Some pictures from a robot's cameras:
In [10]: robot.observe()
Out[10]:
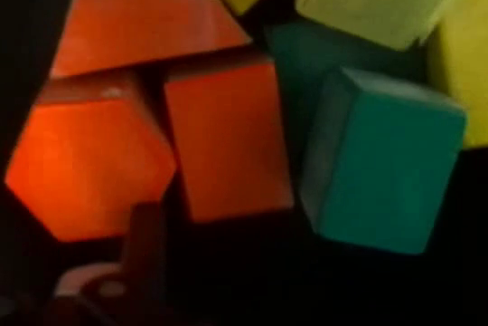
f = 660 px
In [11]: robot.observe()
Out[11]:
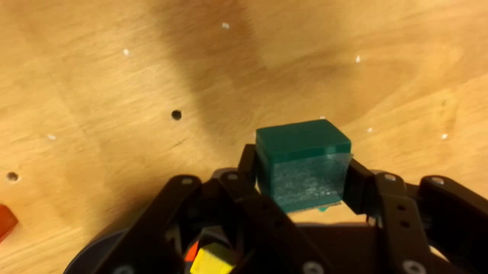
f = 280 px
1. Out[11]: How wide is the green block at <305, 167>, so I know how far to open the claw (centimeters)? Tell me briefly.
From the image, the width of the green block at <305, 167> is estimated at 4.4 centimetres.
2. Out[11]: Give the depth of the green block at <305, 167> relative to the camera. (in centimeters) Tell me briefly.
Seen from the camera, the green block at <305, 167> lies at a depth of 13.6 centimetres.
